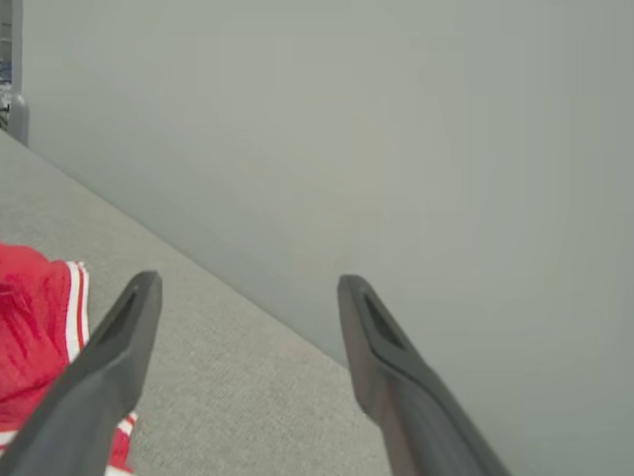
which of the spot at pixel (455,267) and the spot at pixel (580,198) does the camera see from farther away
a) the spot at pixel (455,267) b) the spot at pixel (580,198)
a)
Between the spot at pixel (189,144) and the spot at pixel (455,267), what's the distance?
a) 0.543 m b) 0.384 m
b)
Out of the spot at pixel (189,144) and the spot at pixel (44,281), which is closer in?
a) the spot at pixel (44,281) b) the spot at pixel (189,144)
a)
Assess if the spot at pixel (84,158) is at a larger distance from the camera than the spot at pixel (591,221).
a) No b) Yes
b)
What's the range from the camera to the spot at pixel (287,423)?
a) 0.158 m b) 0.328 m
b)
